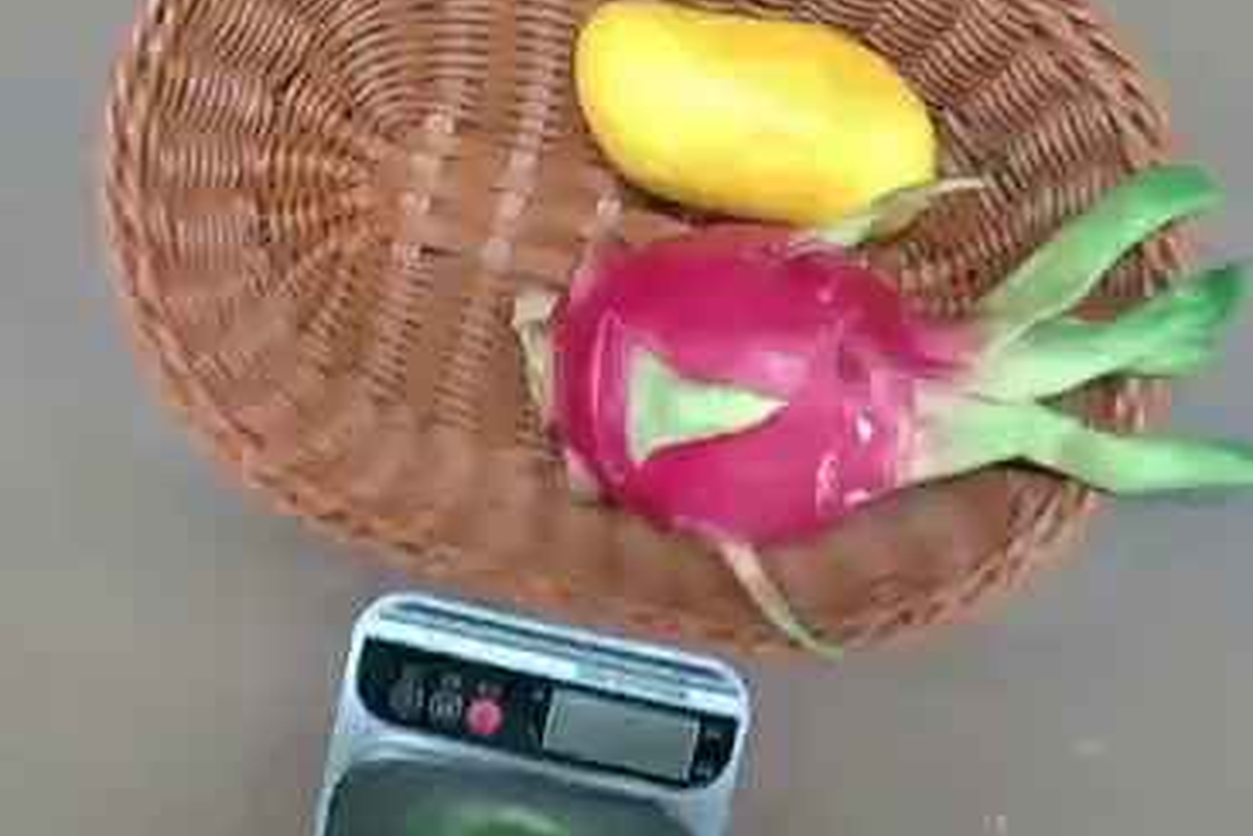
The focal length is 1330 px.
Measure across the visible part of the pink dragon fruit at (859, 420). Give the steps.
Real size ≈ 19.7 cm
Edge pixels: (573, 480), (1211, 348)
Apparent size = √((1211 − 573)² + (480 − 348)²) = 652 px
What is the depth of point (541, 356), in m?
0.417
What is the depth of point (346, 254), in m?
0.477
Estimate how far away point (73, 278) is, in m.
0.489
